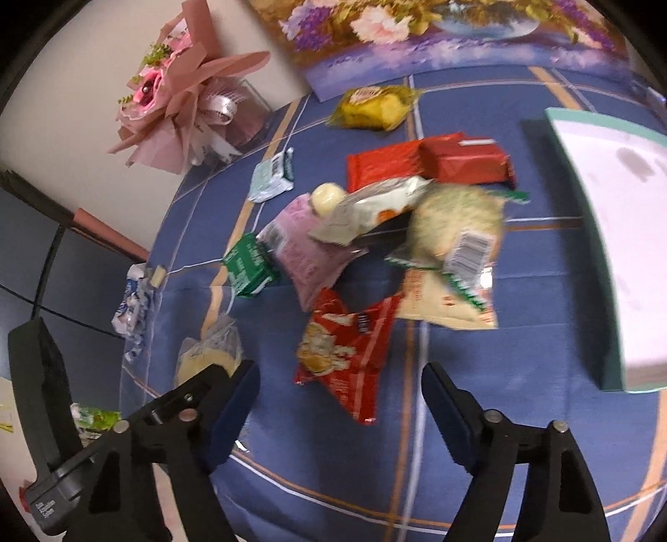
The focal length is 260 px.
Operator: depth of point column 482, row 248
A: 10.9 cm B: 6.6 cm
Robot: A: 10.9 cm
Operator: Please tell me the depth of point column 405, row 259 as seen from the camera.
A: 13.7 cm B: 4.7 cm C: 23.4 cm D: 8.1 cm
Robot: A: 13.7 cm
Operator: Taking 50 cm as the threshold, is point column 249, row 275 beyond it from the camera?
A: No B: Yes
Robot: A: No
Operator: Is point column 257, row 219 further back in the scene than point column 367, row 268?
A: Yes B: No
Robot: A: Yes
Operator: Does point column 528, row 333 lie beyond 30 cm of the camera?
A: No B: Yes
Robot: A: No
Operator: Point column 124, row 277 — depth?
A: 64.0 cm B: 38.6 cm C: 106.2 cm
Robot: C: 106.2 cm
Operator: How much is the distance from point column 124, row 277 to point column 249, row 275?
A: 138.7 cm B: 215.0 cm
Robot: A: 138.7 cm
